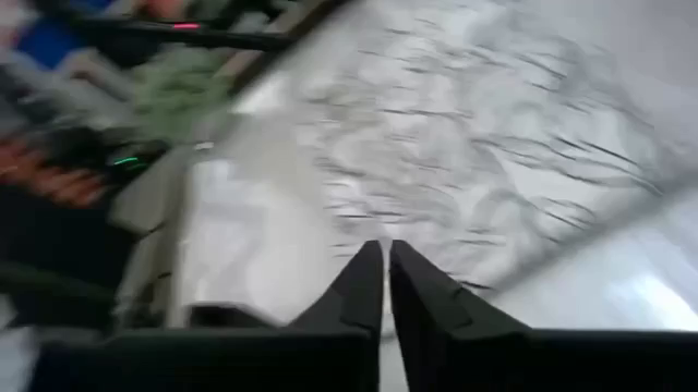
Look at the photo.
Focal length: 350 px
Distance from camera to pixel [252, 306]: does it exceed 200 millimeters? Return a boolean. True
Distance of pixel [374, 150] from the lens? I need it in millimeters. Close to 357 millimeters.
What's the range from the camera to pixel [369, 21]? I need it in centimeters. Its depth is about 49.3 centimeters.
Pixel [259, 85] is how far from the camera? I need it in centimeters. Depth: 60.8 centimeters.
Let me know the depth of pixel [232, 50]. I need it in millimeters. 586 millimeters from the camera.
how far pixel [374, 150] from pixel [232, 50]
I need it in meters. I get 0.375 meters.
